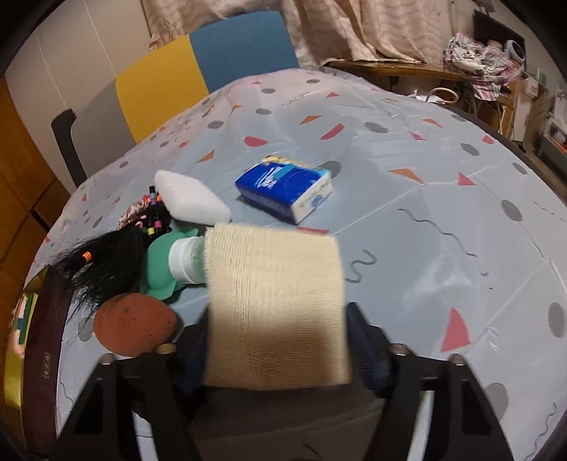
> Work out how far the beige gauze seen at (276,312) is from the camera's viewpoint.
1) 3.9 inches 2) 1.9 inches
1) 3.9 inches
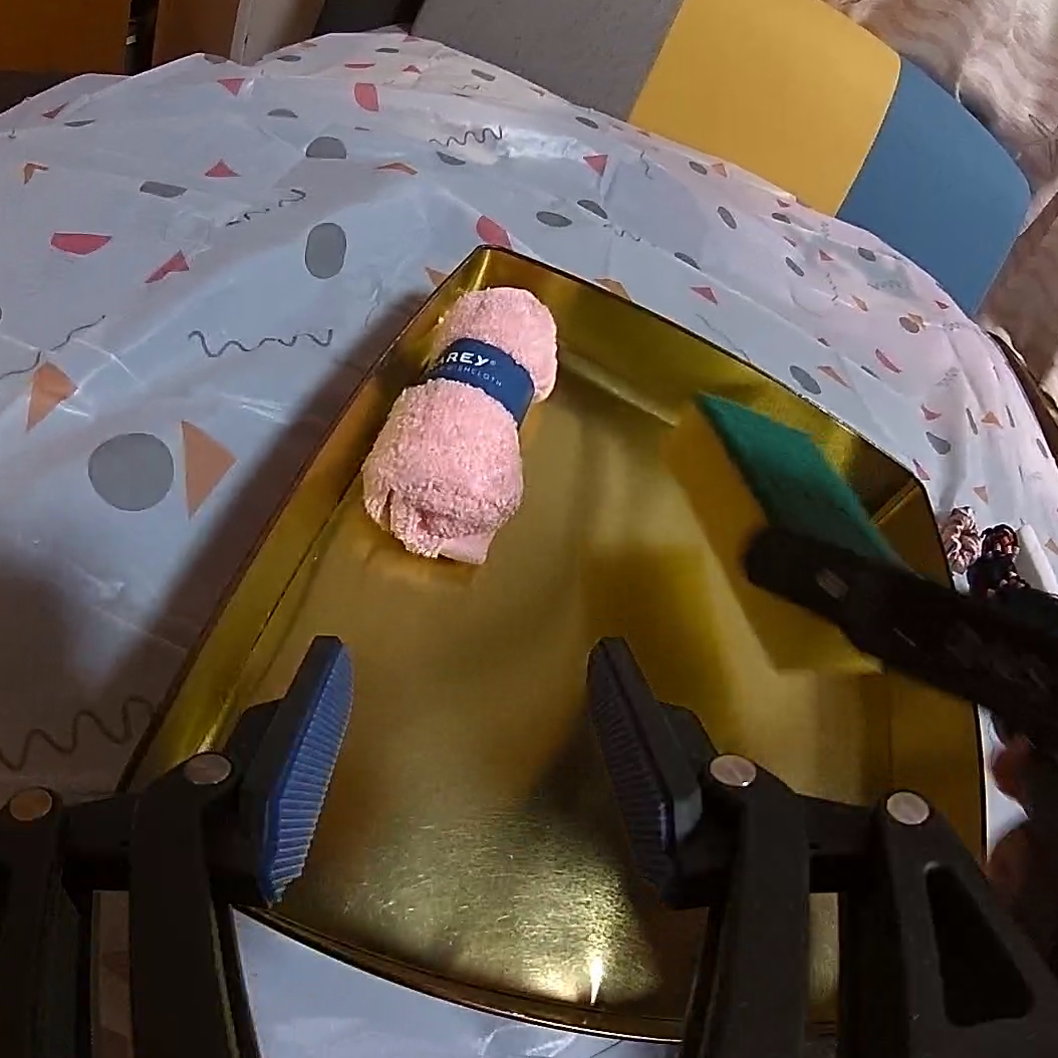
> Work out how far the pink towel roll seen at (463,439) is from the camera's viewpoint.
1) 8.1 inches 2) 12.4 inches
1) 8.1 inches
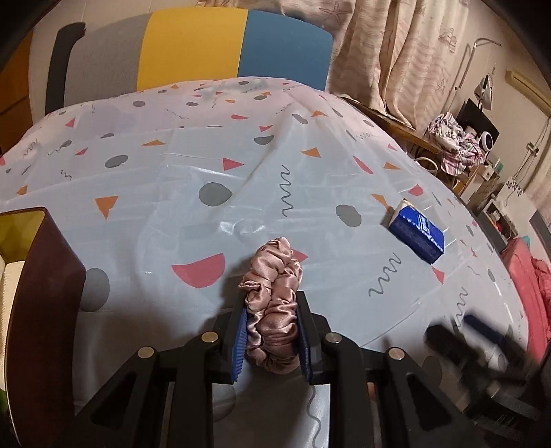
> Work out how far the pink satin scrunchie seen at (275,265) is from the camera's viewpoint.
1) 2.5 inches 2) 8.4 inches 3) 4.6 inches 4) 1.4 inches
3) 4.6 inches
